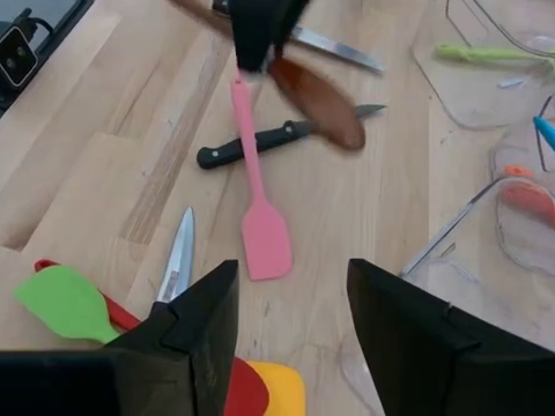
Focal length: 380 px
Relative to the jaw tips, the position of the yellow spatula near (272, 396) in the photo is lower.
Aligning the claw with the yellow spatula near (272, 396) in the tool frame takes 0.1cm to the right and 15.7cm down.
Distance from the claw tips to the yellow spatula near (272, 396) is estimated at 18.8cm.
